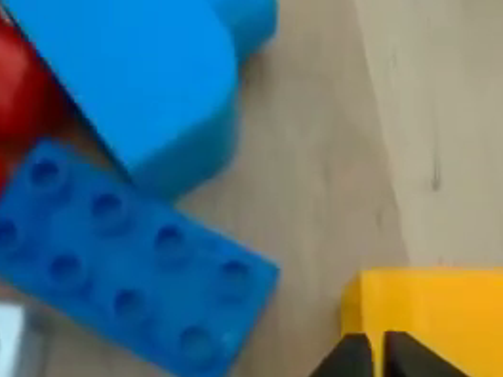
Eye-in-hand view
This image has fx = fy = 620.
Let me know whether the blue brick located at <88, 244> exceeds 1.9cm in width. Answer: Yes.
Along whichever side is longest, how long is the blue brick located at <88, 244>? Report lengths in centimeters. Reply in plain English. Answer: It measures roughly 6.2cm.
i need the depth for the blue brick located at <88, 244>
Report lengths in centimeters. Reply in plain English. Answer: 13.5cm, roughly.
